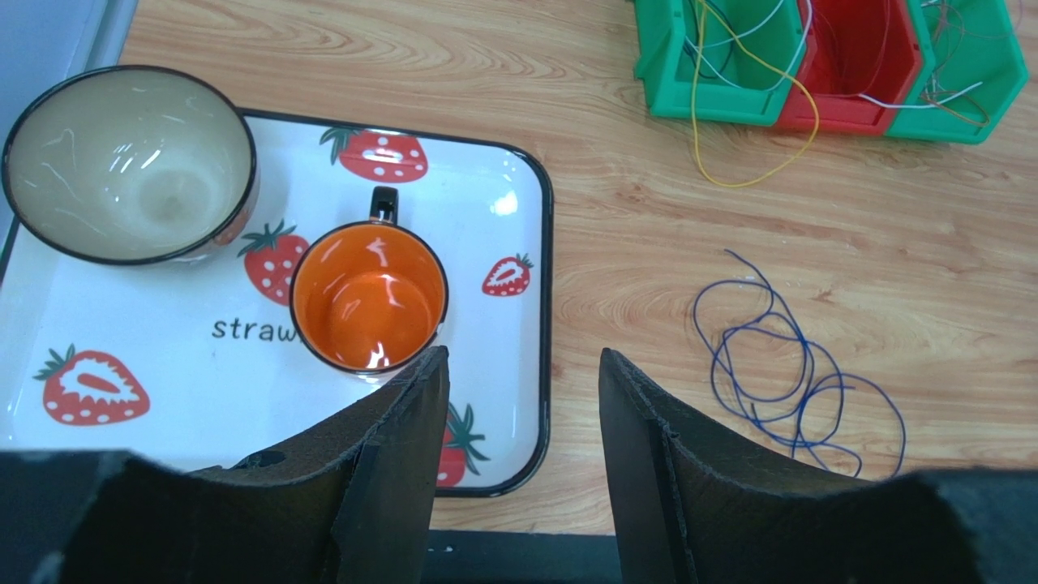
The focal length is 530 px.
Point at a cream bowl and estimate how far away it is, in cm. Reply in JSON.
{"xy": [128, 164], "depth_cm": 34.0}
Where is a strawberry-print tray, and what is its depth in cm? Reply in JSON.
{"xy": [511, 219], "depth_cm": 42.0}
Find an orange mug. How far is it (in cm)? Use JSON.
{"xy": [366, 299], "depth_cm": 37.1}
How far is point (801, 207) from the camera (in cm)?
49.1
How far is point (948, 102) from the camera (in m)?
0.518
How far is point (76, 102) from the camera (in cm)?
31.2
